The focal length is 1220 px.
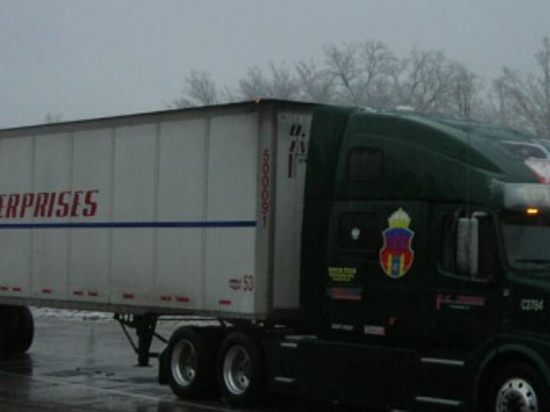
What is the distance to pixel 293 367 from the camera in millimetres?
15259

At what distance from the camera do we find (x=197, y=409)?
16.2m

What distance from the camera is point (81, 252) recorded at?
1865cm

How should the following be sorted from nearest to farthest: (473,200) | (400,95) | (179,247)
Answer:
1. (473,200)
2. (179,247)
3. (400,95)

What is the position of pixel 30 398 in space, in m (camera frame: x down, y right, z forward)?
(2.73, -3.47, 17.33)

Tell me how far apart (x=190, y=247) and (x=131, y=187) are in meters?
1.78

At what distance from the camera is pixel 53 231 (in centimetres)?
1934

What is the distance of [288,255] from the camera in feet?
51.3

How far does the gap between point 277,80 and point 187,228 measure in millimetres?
60675

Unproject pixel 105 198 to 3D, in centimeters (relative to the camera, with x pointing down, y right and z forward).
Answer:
(-11, -253, 1827)

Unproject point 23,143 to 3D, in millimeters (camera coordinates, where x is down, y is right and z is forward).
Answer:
(-1043, -4163, 20306)

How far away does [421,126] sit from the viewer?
14292 mm

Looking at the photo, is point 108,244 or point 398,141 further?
point 108,244

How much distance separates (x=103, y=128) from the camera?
1837cm

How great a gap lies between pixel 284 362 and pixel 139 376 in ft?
17.7

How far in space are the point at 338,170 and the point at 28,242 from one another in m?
6.87

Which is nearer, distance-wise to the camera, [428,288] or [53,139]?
[428,288]

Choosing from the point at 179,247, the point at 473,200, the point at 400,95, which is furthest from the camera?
the point at 400,95

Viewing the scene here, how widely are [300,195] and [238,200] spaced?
0.81 metres

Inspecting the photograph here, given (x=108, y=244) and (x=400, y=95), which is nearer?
(x=108, y=244)

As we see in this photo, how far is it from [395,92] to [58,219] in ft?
179

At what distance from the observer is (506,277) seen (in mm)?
13000

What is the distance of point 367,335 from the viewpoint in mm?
14538
